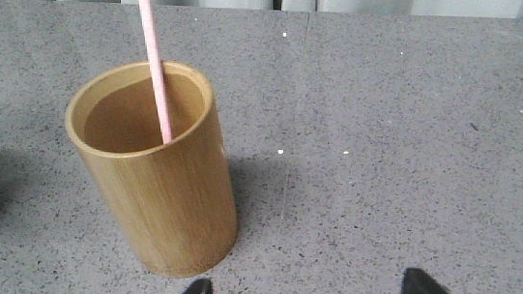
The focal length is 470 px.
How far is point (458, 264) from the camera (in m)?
0.346
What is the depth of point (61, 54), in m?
0.514
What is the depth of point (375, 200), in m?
0.384
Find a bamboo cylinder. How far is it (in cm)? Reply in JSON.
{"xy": [158, 176], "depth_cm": 25.3}
